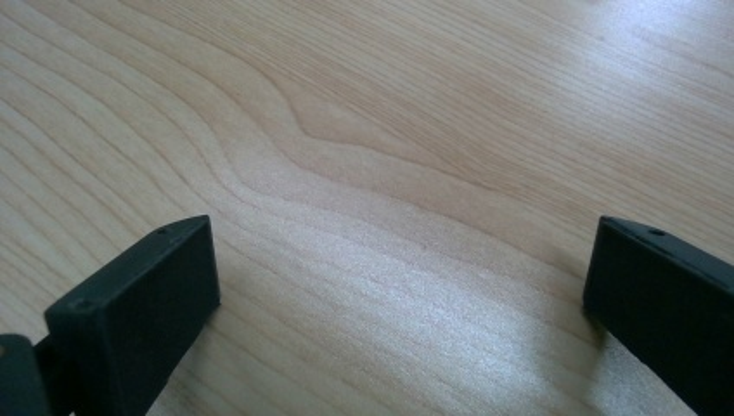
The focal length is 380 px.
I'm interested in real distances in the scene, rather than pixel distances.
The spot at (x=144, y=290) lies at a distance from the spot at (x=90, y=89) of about one hundred six millimetres.
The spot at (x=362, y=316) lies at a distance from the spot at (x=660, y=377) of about sixty-two millimetres.
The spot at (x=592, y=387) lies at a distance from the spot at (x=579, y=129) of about seventy-seven millimetres.
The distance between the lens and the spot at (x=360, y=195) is one hundred twelve millimetres.
